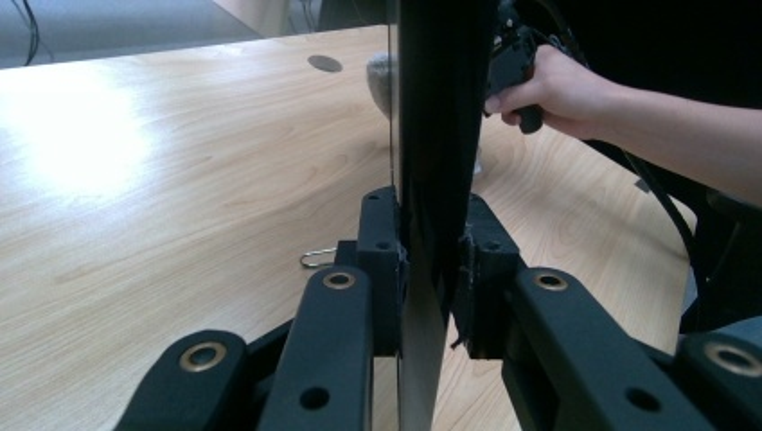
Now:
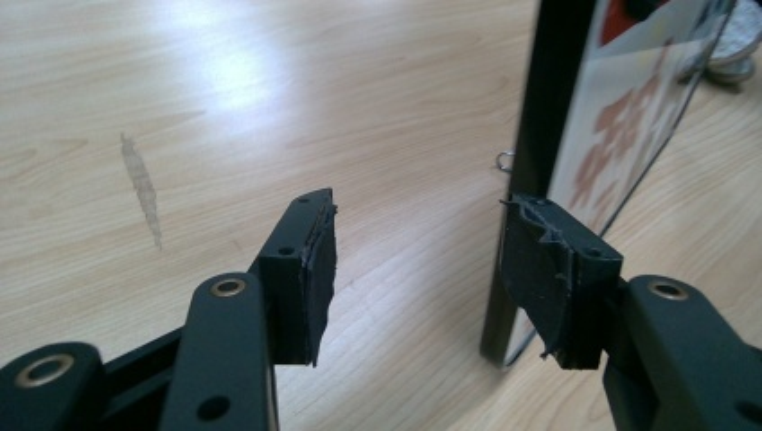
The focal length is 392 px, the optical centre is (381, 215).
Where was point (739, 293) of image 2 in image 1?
hidden
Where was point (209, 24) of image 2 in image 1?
out of view
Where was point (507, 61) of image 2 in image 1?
[318, 150]
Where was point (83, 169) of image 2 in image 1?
out of view
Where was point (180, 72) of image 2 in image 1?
out of view
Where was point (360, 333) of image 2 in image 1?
out of view
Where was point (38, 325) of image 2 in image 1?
out of view
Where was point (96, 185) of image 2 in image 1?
out of view
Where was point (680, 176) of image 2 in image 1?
hidden
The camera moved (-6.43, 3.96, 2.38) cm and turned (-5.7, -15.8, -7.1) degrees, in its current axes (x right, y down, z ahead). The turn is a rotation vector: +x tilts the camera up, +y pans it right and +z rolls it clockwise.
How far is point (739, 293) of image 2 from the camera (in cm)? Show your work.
Same point in image 1: hidden, so can't triangulate
Estimated depth ≈ 25.1 cm
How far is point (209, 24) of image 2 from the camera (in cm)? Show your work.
Same point in image 1: out of view, so can't triangulate
Estimated depth ≈ 32.9 cm
